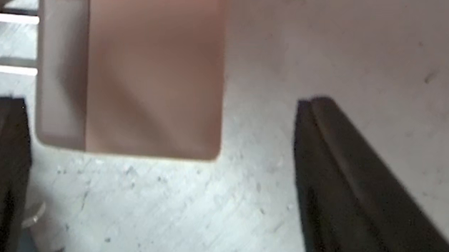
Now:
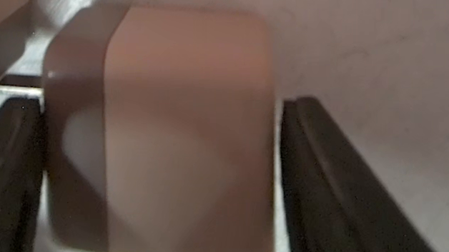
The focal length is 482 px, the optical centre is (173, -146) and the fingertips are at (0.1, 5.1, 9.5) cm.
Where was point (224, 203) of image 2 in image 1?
[182, 110]
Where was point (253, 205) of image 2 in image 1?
[206, 112]
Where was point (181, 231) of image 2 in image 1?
[146, 131]
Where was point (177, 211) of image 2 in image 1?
[144, 114]
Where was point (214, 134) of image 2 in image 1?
[176, 57]
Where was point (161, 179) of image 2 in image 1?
[132, 90]
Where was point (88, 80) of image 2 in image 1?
[76, 9]
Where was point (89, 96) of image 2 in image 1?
[77, 23]
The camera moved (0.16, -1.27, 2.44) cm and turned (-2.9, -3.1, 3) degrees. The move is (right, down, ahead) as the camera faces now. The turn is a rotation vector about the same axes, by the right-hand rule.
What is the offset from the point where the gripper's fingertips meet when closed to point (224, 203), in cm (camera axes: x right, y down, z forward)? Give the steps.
Match in image 1: (182, 110)
Lens distortion: small
With the camera's turn undone = (182, 110) rotated by (2.9, 3.1, -3) degrees = (220, 79)
Shift in y = 79 - 203 = -124 px
Pixels from centre = 79 - (-146) = 225 px
Depth = (focal length * move down - pixels from centre * move ahead) / shift = (482 * (-1.27) - 225 * 2.44) / (-124) = (-612.14 - 549) / (-124) = -1161.14 / (-124) = 9.4 cm
Right of the camera: about 1.0 cm
Down from the camera: about 6.4 cm
From the fingertips = (right, down, depth) - fingertips = (1.0, 6.4, 9.4) - (0.1, 5.1, 9.5) = (0.9, 1.3, -0.1) cm
Would the fingertips close on that exact spot? maybe
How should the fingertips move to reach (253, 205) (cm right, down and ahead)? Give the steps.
Match in image 1: (206, 112)
Lens distortion: small
With the camera's turn undone = (206, 112) rotated by (2.9, 3.1, -3) degrees = (244, 80)
Shift in y = 80 - 205 = -125 px
Pixels from centre = 80 - (-146) = 226 px
Depth = (focal length * move down - pixels from centre * move ahead) / shift = (482 * (-1.27) - 226 * 2.44) / (-125) = (-612.14 - 551.44) / (-125) = -1163.58 / (-125) = 9.3 cm
Right of the camera: about 1.5 cm
Down from the camera: about 6.3 cm
From the fingertips = (right, down, depth) - fingertips = (1.5, 6.3, 9.3) - (0.1, 5.1, 9.5) = (1.4, 1.2, -0.2) cm
Would the fingertips close on that exact spot? maybe
